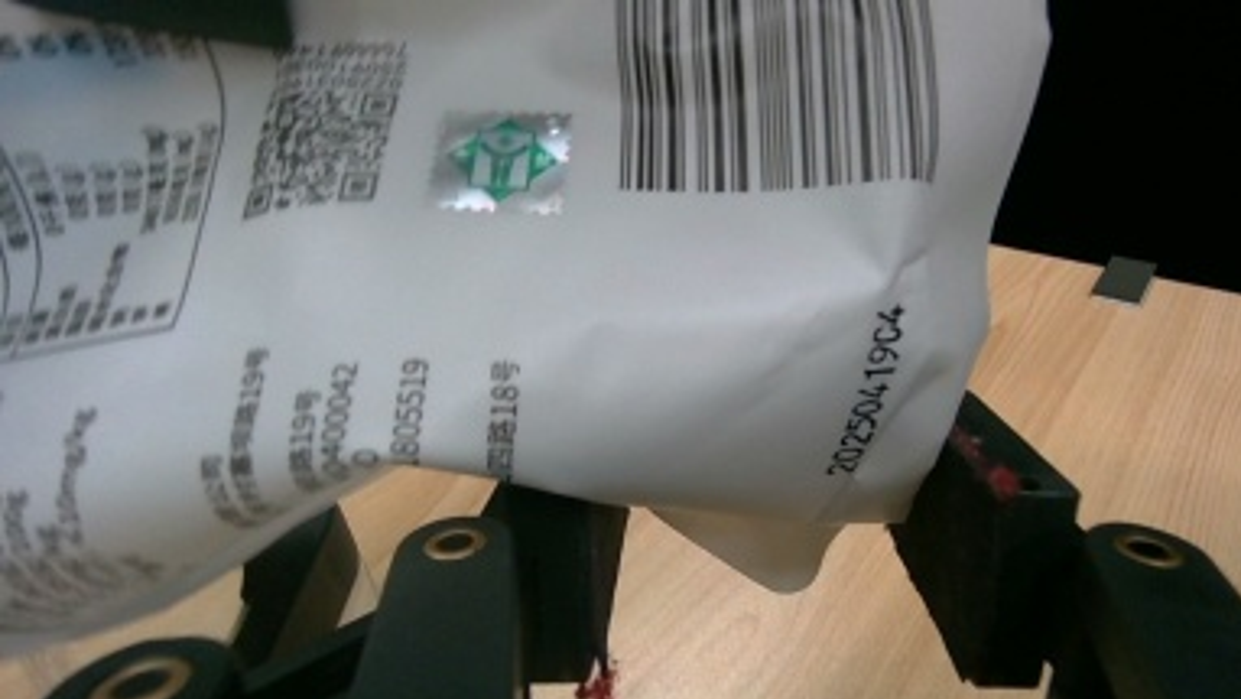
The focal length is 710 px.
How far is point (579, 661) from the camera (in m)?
0.070
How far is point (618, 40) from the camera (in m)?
0.061
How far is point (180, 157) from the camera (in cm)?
7.5
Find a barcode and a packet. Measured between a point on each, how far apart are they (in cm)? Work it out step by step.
Barcode: at (778, 89), depth ≈ 5.9 cm
Packet: at (547, 245), depth ≈ 6.0 cm
Difference across the image ≈ 2.3 cm
Depth difference = 6.0 - 5.9 = 0.1 cm
Straight-line distance = √(difference across the image² + depth difference²) = √(2.3² + 0.1²) = 2.3 cm
